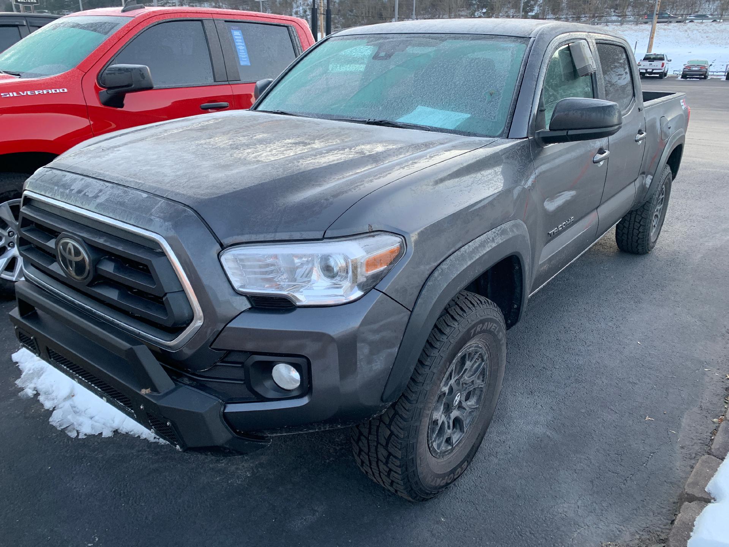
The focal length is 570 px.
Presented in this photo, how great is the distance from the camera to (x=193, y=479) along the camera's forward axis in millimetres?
2412

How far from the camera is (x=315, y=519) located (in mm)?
2229

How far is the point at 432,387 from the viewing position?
6.64 feet

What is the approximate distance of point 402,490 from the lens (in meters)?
2.16

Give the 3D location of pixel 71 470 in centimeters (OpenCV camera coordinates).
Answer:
(-126, 84, 243)

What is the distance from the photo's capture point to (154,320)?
178 cm

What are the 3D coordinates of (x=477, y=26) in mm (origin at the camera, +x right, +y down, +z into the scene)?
(610, -1337, 3061)

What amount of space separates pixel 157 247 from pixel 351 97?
167cm

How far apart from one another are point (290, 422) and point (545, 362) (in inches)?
81.9

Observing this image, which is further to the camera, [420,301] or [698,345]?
[698,345]

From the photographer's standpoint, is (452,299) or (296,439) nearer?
(452,299)

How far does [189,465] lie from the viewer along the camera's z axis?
8.18 ft

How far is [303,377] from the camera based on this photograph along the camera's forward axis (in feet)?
5.68

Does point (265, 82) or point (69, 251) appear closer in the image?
point (69, 251)

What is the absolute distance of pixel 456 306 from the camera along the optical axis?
2121 mm

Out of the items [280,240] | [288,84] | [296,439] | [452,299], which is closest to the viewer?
[280,240]

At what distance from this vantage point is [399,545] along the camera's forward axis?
2.13 metres

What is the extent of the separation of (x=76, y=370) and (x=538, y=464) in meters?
1.97

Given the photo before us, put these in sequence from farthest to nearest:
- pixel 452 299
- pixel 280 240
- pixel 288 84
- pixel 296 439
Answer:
pixel 288 84 > pixel 296 439 > pixel 452 299 > pixel 280 240

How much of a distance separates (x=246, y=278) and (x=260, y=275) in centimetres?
4

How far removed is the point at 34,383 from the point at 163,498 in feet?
3.99

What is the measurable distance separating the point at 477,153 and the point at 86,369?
169cm

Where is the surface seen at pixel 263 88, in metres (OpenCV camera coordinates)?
(-0.68, -1.23, 3.78)
